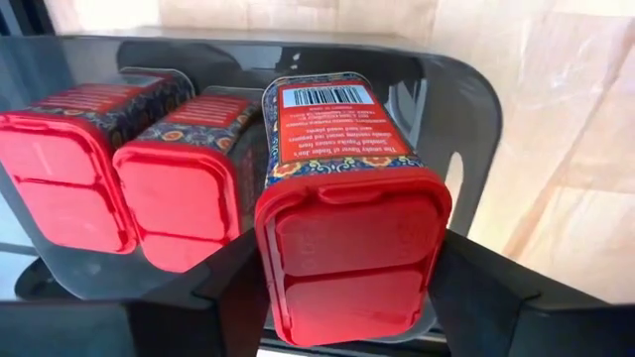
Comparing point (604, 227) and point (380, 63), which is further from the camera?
point (604, 227)

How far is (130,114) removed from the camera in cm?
12.7

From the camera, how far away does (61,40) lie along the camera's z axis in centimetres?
16.4

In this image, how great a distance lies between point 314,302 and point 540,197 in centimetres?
17.5

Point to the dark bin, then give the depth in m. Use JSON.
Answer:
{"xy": [437, 109], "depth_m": 0.161}

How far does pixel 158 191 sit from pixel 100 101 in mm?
47

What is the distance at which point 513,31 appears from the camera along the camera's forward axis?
0.151 m

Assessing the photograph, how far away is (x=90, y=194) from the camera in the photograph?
0.394 ft

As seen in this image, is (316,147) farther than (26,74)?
No

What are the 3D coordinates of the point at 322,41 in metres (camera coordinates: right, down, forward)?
(0.001, -0.070, 0.160)

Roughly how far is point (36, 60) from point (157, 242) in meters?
0.127

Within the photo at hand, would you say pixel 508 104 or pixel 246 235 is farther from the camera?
pixel 508 104

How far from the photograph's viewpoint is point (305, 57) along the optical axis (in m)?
0.157

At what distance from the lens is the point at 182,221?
0.399 feet

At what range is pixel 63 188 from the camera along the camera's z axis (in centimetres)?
12.0

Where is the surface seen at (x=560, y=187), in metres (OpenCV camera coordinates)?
(0.144, 0.004, 0.191)

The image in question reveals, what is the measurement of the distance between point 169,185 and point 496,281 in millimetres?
103

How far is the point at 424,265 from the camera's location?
85 mm
